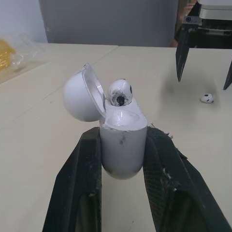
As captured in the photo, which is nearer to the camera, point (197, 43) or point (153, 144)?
point (153, 144)

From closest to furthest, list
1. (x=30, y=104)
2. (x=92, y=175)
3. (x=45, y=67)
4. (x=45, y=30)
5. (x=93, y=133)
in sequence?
(x=92, y=175) < (x=93, y=133) < (x=30, y=104) < (x=45, y=67) < (x=45, y=30)

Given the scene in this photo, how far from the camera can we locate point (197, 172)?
0.217ft

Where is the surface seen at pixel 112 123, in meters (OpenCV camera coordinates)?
(-0.001, 0.003, 0.074)

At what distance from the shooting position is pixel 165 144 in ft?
0.238

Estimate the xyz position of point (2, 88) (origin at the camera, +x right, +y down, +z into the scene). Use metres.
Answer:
(-0.246, -0.060, 0.398)

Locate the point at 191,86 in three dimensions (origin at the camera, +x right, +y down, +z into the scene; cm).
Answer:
(13.5, -5.3, 34.8)

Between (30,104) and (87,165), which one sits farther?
(30,104)

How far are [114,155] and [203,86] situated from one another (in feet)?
1.043

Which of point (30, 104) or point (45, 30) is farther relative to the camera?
point (45, 30)

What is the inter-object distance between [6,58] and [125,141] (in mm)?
514

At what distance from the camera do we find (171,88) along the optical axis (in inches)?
13.62

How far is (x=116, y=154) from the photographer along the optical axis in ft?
0.253

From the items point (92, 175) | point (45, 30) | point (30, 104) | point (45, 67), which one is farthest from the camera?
point (45, 30)

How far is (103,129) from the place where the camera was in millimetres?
76

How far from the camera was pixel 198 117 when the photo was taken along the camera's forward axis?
0.272 m

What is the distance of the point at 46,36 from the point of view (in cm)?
81.5

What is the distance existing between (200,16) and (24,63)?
0.470 m

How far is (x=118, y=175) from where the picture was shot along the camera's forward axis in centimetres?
8.3

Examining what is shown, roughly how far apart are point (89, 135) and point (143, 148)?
0.077ft

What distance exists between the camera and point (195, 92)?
0.330 meters

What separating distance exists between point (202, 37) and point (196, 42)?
1.0 cm
